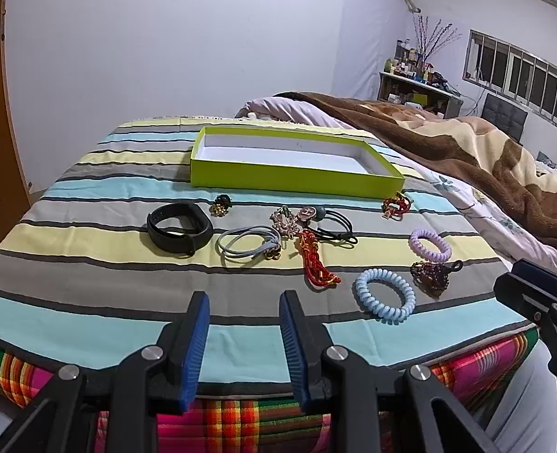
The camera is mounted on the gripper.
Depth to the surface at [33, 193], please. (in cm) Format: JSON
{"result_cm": 99.4}
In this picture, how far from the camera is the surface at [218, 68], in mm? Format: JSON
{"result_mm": 1337}
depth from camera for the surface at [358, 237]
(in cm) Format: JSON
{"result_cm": 28.4}
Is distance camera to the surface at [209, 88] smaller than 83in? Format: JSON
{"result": true}
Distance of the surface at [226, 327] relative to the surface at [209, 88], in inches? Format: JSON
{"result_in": 58.6}
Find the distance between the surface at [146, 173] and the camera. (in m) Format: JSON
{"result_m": 0.331}
